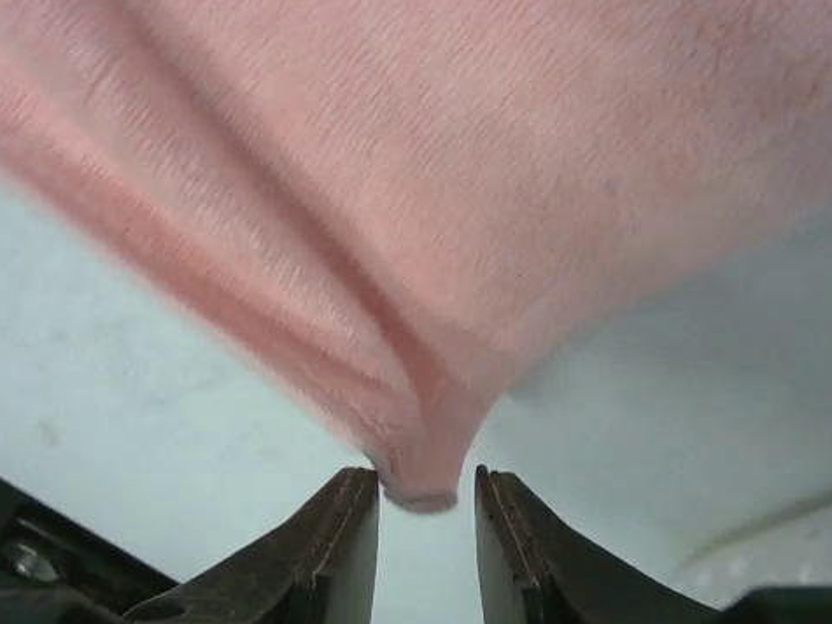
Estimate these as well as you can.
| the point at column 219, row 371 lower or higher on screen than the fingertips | higher |
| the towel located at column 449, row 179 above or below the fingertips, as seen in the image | above |
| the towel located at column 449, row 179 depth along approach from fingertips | 2.3in |
